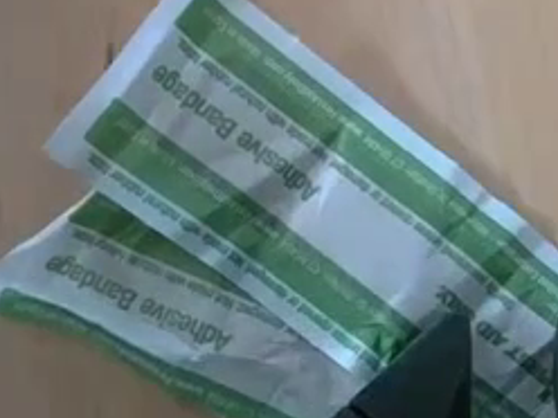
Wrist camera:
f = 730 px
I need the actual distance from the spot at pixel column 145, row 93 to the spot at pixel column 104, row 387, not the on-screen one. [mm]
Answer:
36
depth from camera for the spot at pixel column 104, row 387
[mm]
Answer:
94
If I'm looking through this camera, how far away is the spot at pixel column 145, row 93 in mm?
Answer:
94
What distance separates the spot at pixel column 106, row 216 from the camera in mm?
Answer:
94
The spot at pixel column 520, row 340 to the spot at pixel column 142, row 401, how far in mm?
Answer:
47
